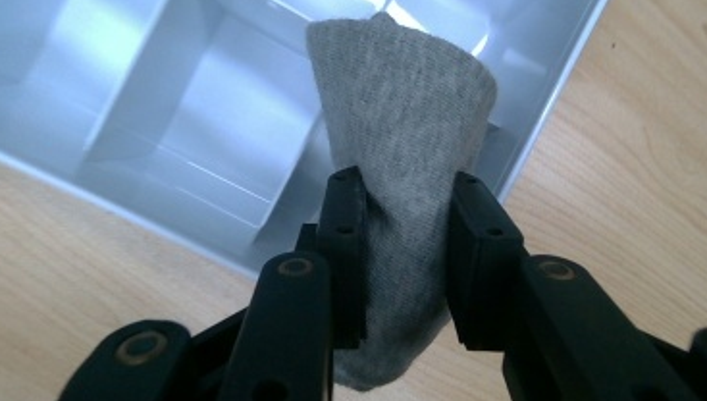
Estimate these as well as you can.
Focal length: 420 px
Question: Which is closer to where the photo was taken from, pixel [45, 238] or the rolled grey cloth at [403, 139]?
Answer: The rolled grey cloth at [403, 139] is nearer.

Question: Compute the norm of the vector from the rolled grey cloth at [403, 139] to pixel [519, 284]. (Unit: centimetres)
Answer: About 3.7 cm, straight-line.

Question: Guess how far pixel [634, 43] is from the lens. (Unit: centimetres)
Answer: Roughly 20.7 cm.

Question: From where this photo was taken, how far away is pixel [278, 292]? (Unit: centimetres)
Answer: I'd say 6.6 cm.

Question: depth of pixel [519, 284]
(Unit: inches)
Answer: The depth is 2.9 in.

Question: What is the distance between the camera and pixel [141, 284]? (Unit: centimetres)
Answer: 19.6 cm, roughly.

